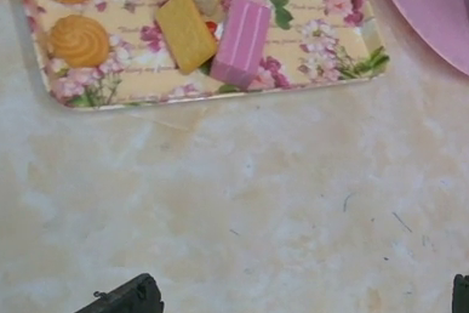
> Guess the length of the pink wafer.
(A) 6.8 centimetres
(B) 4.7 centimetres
(A)
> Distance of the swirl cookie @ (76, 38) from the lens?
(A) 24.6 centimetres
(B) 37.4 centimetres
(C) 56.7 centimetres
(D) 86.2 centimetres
(B)
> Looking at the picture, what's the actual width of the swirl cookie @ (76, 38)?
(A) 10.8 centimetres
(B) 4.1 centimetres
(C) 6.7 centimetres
(B)
